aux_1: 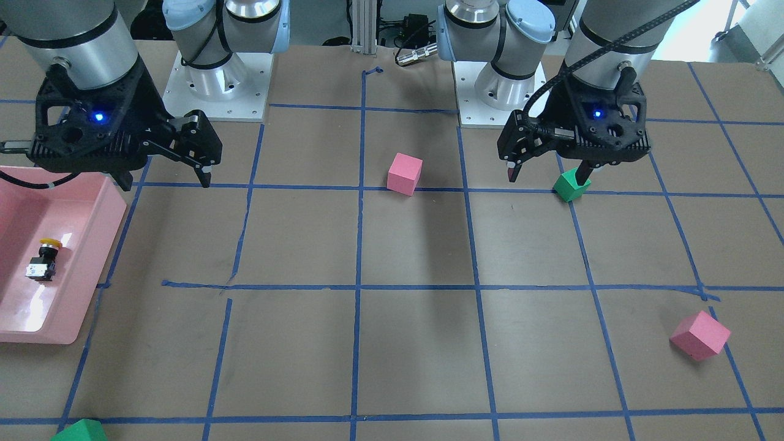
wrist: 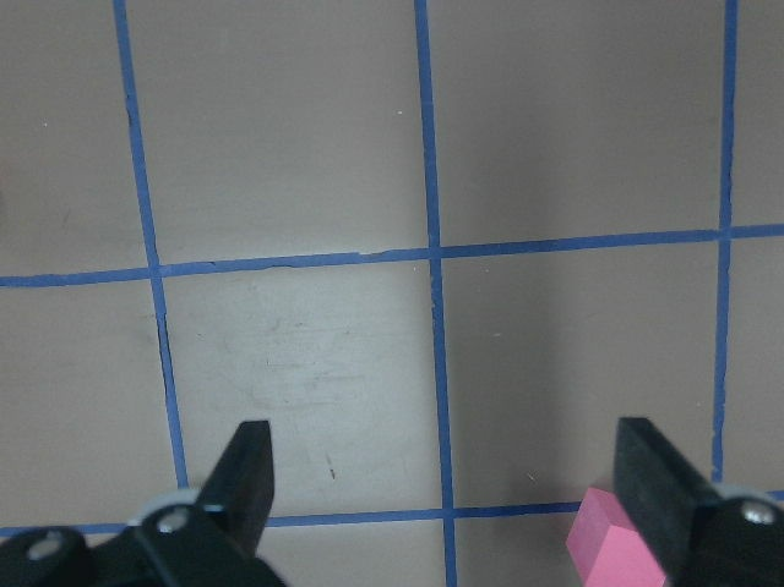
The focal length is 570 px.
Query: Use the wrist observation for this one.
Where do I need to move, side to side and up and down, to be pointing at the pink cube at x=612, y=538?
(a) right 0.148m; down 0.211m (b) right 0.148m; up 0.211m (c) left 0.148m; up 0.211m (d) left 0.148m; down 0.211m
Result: a
